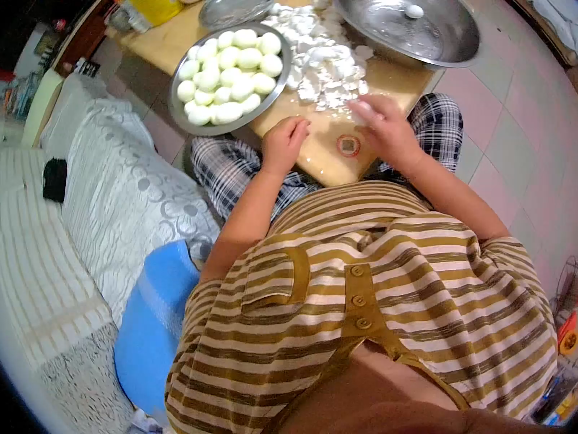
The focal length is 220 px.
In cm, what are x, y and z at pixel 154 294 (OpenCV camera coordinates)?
(-30.6, 17.8, 41.9)

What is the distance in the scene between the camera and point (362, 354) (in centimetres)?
14.1

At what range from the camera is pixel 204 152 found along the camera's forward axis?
406mm

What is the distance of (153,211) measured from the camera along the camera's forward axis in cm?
55.8

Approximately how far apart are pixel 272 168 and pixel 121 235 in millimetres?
584

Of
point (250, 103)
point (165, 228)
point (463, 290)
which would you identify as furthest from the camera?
point (165, 228)

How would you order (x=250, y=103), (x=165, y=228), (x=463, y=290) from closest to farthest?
1. (x=463, y=290)
2. (x=250, y=103)
3. (x=165, y=228)

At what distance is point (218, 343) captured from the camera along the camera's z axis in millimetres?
184

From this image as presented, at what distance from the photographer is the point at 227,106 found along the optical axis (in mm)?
384

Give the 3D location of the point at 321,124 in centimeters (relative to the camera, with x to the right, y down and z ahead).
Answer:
(6.5, -18.7, 42.4)

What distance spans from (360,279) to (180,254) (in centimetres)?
47.8

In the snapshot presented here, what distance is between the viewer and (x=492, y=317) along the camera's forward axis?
4.65 inches

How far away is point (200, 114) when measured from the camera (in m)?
0.391

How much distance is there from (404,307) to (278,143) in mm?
322

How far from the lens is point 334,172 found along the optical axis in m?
0.430

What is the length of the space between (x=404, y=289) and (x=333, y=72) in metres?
0.402

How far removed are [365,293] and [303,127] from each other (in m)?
0.308

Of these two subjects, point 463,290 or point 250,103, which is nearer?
point 463,290

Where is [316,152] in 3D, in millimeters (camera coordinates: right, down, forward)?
(55, -129, 430)

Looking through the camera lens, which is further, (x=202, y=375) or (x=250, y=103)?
(x=250, y=103)

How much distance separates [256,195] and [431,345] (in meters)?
0.346

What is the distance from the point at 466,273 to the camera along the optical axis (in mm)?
169
